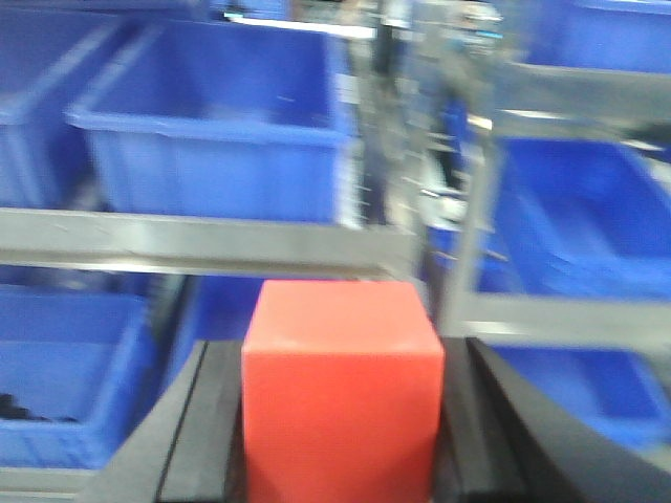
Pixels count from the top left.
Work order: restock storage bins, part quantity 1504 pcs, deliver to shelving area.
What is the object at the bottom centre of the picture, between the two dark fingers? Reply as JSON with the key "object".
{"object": "red block"}
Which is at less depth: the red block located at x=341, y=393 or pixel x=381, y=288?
the red block located at x=341, y=393
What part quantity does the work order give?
The work order gives a part quantity of 1504 pcs.
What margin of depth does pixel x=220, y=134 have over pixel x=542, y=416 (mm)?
591 millimetres
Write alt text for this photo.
A gripper with dark fingers holds a red block in front of metal shelves lined with blue bins.
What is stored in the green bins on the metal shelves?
The bins are blue, not green.
